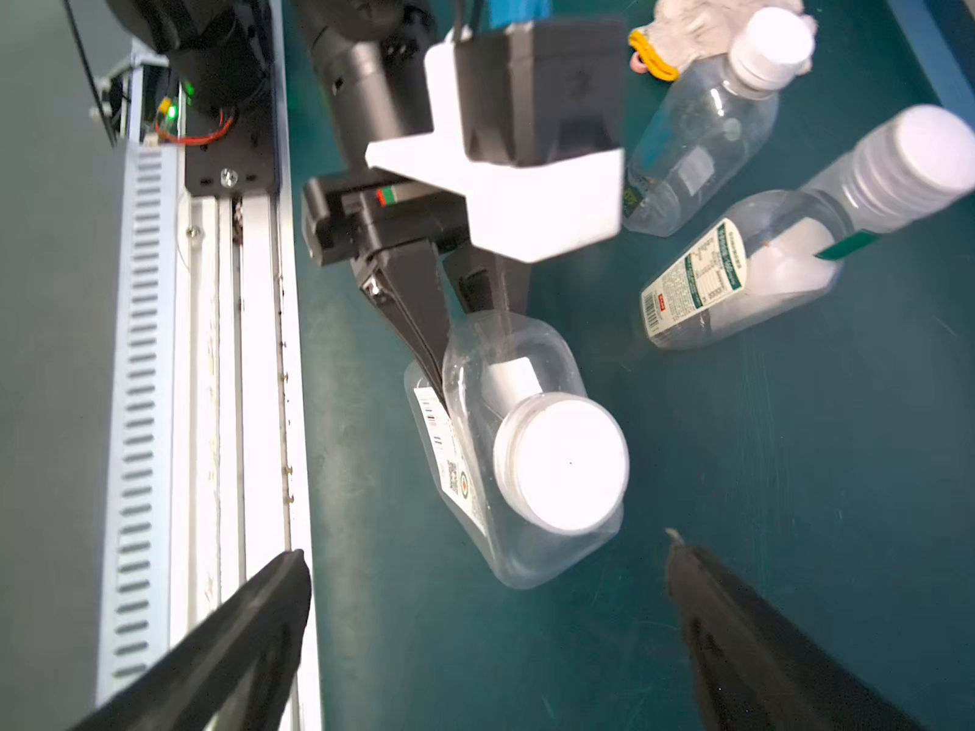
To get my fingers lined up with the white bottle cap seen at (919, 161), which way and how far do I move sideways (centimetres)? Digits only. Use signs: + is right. 18
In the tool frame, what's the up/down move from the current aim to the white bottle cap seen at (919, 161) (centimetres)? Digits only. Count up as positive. 7
